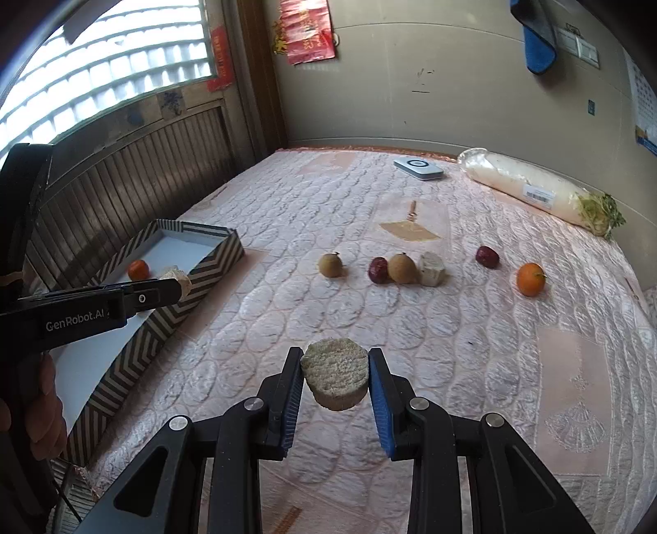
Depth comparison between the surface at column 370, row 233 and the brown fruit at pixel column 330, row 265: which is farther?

the surface at column 370, row 233

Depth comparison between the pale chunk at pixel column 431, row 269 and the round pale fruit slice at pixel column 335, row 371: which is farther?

the pale chunk

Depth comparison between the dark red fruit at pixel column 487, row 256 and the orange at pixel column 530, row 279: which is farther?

the dark red fruit

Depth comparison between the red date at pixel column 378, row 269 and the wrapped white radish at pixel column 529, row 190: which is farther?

the wrapped white radish

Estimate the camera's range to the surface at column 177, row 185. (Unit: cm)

50.4 cm

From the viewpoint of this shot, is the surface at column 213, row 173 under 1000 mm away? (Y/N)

Y

